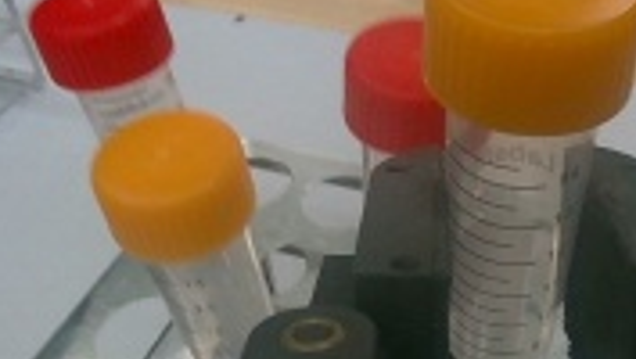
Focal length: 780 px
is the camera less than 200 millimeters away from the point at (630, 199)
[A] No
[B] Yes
[B]

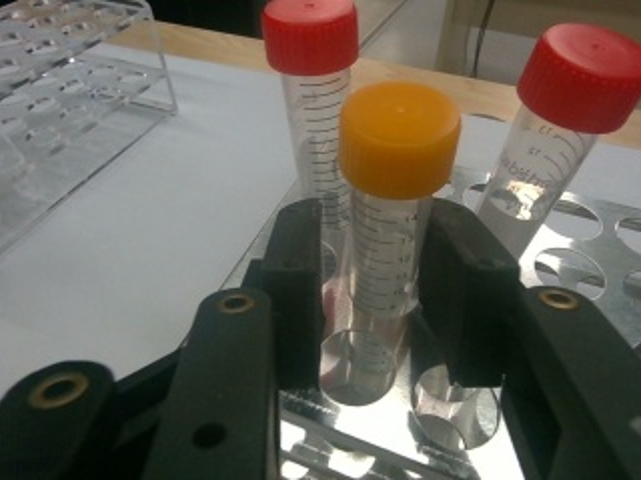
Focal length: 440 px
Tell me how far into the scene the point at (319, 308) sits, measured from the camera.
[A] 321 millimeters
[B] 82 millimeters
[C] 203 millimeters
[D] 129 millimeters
[B]

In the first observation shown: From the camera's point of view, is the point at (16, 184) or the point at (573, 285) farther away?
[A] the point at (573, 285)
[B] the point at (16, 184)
[B]

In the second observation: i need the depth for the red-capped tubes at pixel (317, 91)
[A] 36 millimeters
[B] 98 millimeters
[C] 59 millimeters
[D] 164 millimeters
[B]

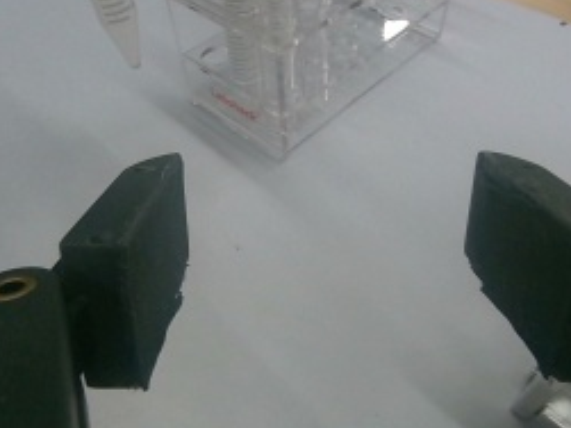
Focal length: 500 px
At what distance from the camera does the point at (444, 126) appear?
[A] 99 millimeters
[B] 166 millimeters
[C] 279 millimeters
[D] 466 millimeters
[C]

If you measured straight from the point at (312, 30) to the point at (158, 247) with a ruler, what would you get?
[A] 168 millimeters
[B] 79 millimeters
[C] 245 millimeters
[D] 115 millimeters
[A]

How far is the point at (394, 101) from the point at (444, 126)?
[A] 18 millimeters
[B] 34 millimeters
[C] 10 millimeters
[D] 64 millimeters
[B]

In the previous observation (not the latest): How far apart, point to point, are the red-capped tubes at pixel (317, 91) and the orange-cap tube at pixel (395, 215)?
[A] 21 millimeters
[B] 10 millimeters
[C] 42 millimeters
[C]

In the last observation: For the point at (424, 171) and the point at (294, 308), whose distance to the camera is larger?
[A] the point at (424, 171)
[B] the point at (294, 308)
[A]

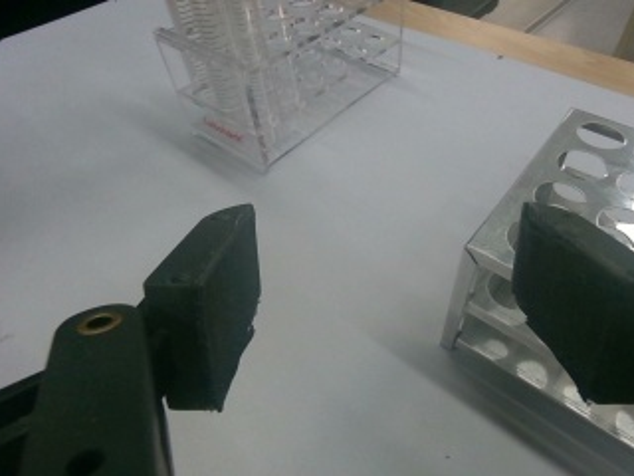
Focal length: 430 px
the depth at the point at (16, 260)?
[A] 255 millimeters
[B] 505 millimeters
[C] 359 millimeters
[A]

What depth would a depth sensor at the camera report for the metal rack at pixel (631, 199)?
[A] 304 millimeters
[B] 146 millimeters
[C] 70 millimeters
[B]

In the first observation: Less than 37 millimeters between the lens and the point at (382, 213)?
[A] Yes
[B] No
[B]

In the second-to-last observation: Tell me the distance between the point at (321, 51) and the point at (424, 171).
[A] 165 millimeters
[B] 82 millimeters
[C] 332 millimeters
[B]

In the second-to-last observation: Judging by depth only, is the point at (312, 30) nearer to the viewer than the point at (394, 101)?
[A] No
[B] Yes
[B]

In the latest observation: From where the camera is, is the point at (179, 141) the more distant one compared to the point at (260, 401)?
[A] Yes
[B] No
[A]

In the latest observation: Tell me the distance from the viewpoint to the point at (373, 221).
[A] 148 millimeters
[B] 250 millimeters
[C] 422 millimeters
[B]

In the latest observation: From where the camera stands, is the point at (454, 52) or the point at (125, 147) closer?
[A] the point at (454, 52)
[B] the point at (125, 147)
[B]

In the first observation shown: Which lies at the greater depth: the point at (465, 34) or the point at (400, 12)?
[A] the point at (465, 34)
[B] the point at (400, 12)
[B]

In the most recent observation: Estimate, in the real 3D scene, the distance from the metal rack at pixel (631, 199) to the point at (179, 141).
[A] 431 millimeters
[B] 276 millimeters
[B]

